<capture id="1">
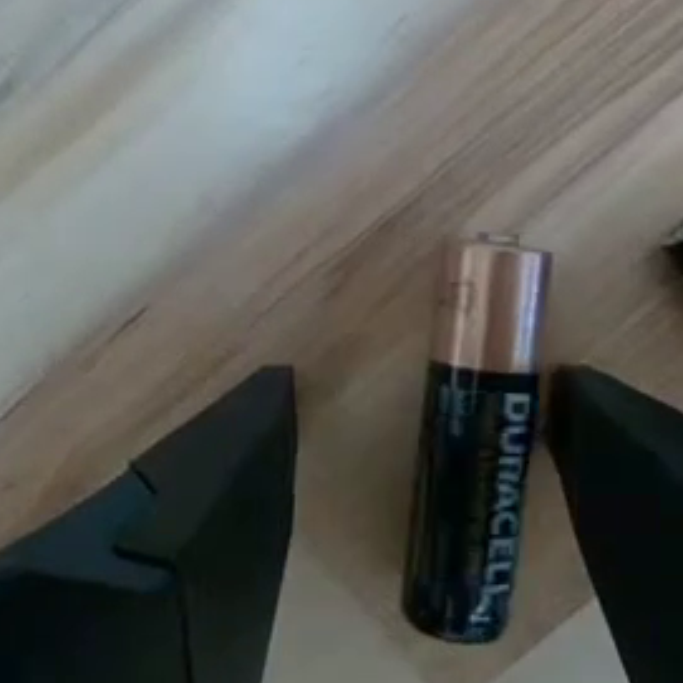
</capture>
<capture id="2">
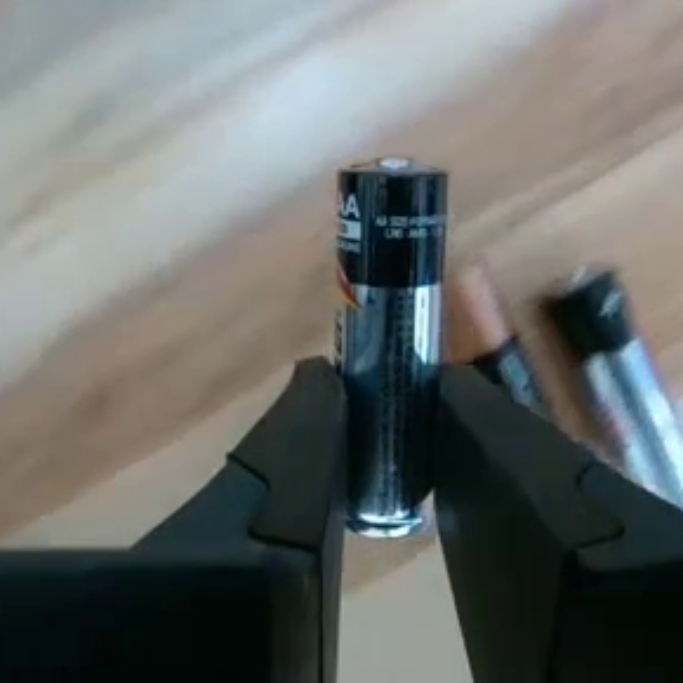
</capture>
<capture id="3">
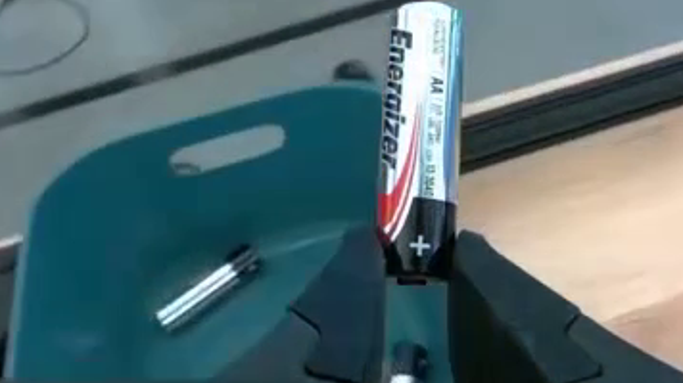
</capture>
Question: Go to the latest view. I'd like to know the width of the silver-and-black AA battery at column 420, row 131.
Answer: 0.5 inches.

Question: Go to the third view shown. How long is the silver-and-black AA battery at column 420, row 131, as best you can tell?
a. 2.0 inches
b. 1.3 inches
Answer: a

